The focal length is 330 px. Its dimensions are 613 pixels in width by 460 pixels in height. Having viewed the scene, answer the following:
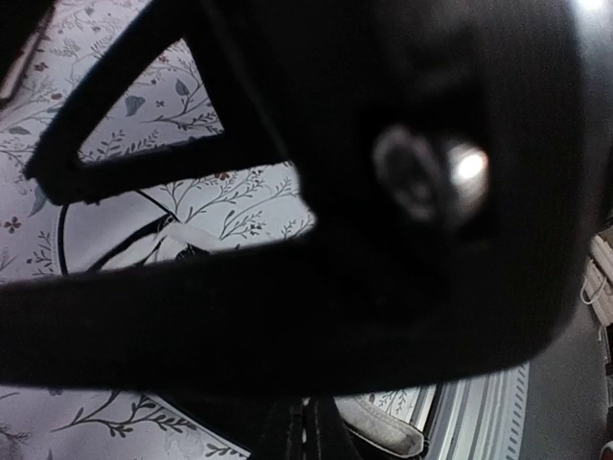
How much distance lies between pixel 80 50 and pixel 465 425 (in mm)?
549

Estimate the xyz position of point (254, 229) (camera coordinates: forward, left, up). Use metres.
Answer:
(0.254, 0.039, -0.003)

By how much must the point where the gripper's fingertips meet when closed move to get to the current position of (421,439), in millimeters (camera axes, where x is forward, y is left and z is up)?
(46, -62, -61)

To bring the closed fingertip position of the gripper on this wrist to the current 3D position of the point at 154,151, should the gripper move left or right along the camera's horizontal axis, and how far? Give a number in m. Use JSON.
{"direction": "left", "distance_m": 0.045}

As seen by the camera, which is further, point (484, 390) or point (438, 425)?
point (484, 390)

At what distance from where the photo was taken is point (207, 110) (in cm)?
30.5

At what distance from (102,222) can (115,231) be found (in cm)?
1.0

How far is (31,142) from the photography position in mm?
194

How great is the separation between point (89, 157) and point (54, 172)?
171 millimetres

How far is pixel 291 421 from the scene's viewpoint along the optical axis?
0.072 m

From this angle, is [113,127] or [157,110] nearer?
[113,127]

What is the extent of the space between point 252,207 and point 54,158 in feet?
0.630

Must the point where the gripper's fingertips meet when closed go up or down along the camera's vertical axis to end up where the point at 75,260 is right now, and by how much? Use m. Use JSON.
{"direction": "up", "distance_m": 0.033}

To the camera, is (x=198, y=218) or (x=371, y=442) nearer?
(x=371, y=442)

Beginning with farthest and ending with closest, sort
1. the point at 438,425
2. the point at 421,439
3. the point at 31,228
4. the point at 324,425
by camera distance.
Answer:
the point at 438,425, the point at 31,228, the point at 421,439, the point at 324,425

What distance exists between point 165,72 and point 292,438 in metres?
0.360

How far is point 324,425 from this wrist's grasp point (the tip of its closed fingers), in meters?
0.027

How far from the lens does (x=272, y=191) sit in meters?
0.285

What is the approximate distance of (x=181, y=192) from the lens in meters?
0.241

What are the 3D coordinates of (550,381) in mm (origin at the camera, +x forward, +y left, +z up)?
(326, -340, -216)

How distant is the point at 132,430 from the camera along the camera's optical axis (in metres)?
0.138

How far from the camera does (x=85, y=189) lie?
8.3 cm

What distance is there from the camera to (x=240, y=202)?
10.33 inches

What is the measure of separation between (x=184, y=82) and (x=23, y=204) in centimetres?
21.0

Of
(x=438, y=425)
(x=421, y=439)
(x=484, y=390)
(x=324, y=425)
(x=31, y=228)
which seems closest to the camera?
(x=324, y=425)

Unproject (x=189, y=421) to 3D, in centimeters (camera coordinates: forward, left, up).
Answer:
(15.5, 6.5, -11.1)

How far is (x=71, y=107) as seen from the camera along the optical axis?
0.071m
